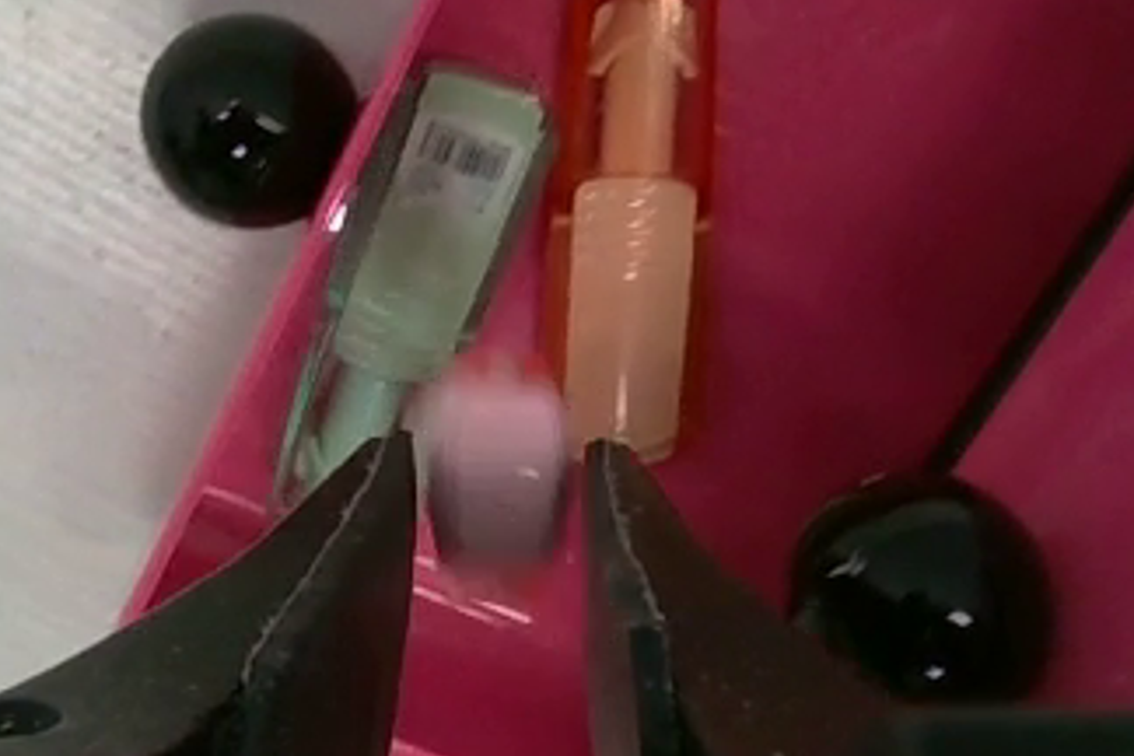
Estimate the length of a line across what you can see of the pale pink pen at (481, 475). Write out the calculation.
Actual span ≈ 1.4 cm
Endpoints: (426, 484), (568, 462)
Span in the image = √((568 - 426)² + (484 - 462)²) = 144 px
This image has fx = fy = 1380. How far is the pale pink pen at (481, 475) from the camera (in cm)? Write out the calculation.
Depth = focal length × actual span / span in the image = 1380 × 1.4 / 144 = 13.4 cm
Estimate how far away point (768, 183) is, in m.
0.223
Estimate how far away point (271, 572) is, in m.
0.104
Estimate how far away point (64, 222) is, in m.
0.220
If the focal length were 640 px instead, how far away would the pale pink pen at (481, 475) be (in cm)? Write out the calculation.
Depth = focal length × actual span / span in the image = 640 × 1.4 / 144 = 6.2 cm
